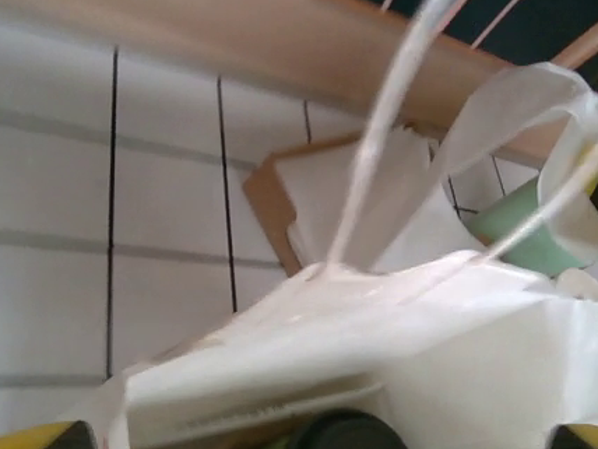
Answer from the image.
<question>Identify the one closer to the camera: point 108,357 or point 584,175.</question>
<answer>Point 584,175</answer>
<question>Now determine: point 275,396 or point 310,172, which is farther from the camera?</question>
<answer>Point 310,172</answer>
<question>What depth does the camera see point 401,174 at? Round it. Say it as you would aloud.</question>
<answer>Fifty-five centimetres</answer>
<question>Range to point 190,431? Round it. Say it as you would aloud.</question>
<answer>Thirty-four centimetres</answer>
<question>How far from the camera would you say point 586,371 is? Round it. Say it as you would aloud.</question>
<answer>Twenty-five centimetres</answer>
